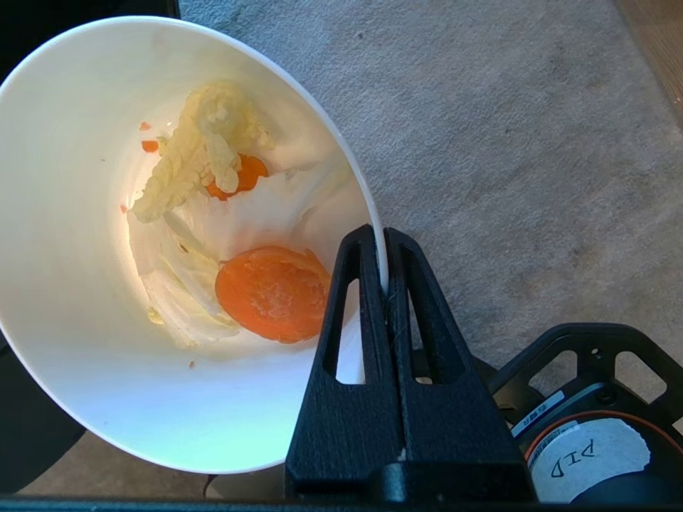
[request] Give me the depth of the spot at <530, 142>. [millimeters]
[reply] 709
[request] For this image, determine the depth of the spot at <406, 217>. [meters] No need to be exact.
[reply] 0.76
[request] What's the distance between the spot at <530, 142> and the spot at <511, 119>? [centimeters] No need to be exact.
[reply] 5
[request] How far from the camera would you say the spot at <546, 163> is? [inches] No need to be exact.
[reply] 28
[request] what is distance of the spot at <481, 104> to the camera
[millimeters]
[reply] 706
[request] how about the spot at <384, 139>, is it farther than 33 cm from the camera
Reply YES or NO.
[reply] YES.
